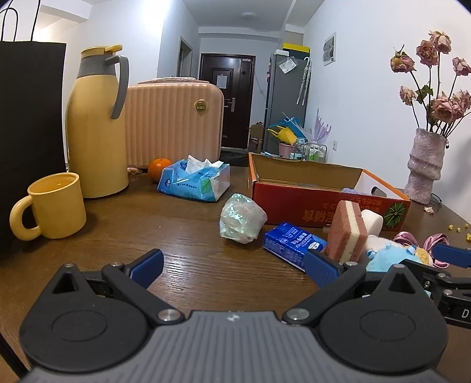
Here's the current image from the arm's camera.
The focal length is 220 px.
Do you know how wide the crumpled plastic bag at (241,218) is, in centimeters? 6.0 cm
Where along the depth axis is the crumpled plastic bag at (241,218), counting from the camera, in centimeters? 29.3 cm
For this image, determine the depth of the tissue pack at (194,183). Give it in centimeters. 42.7 cm
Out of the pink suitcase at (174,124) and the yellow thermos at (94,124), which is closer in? the yellow thermos
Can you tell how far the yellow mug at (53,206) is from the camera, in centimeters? 24.1 cm
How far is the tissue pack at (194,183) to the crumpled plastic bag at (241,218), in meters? 0.170 m
